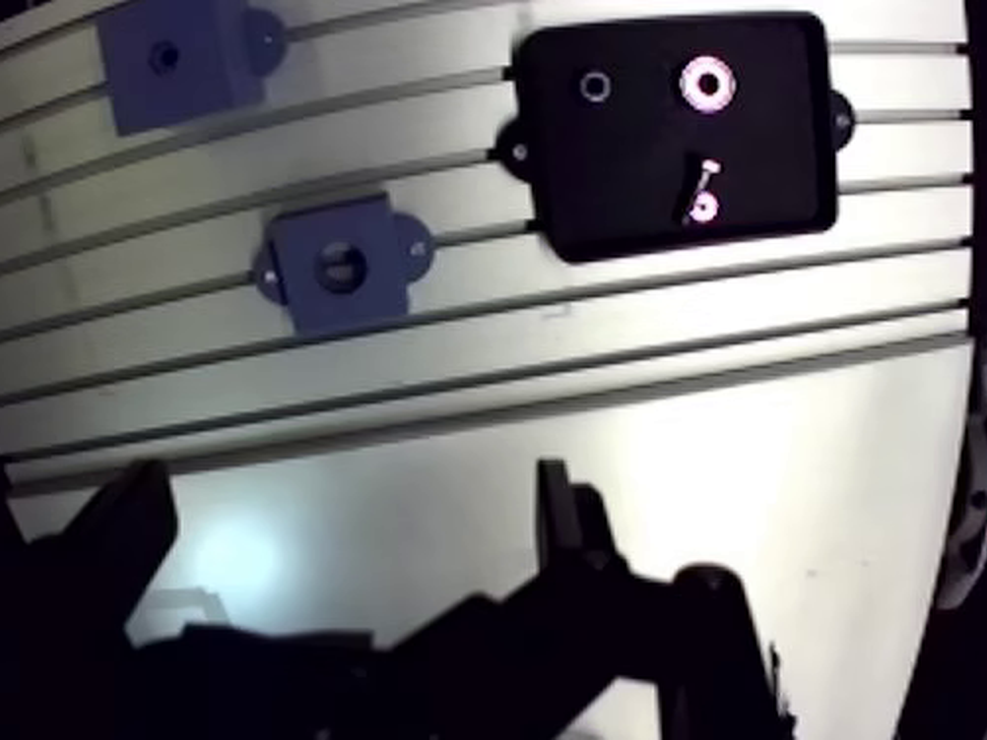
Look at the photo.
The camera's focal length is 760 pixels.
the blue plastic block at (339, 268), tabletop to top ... 2.5 cm
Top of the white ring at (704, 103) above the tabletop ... 1.5 cm
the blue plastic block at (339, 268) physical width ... 7.7 cm
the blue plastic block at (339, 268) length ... 11.5 cm
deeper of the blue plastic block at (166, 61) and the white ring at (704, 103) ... the white ring
